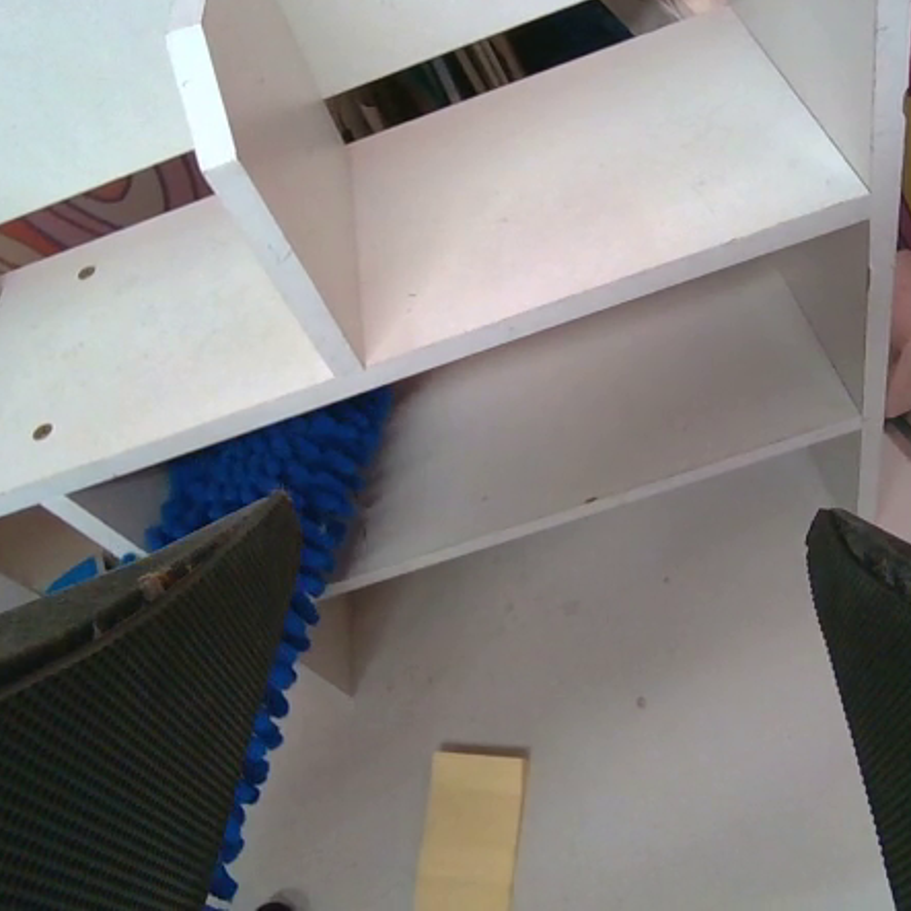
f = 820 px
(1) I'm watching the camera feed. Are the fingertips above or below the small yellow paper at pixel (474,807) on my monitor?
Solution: above
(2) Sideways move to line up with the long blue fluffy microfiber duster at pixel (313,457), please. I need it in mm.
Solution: 108 millimetres left
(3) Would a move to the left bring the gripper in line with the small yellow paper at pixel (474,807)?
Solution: yes
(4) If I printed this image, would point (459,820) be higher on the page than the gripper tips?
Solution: no
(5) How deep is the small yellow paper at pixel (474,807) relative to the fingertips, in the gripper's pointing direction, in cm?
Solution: roughly 3.7 centimetres
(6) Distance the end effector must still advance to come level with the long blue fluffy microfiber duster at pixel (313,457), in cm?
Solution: roughly 13.4 centimetres
